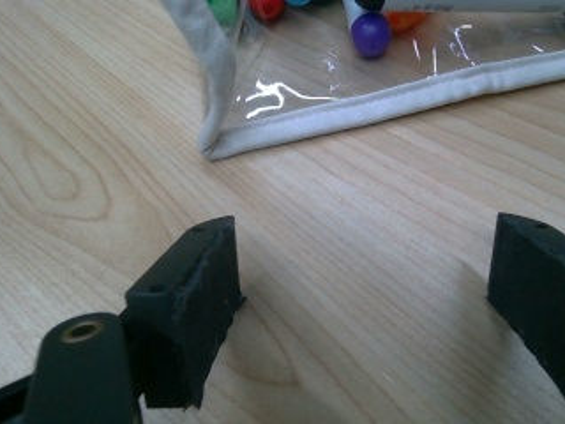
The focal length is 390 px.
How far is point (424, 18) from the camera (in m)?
0.166
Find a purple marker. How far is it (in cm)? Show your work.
Location: (368, 25)
Edges: (350, 31), (387, 22)
Size in the image = √((387 - 350)² + (31 - 22)²) = 38 px
Actual size ≈ 1.4 cm
Depth = focal length · actual size / size in the image = 390 · 1.4 / 38 = 14.4 cm
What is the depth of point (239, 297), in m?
0.104
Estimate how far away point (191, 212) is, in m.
0.118
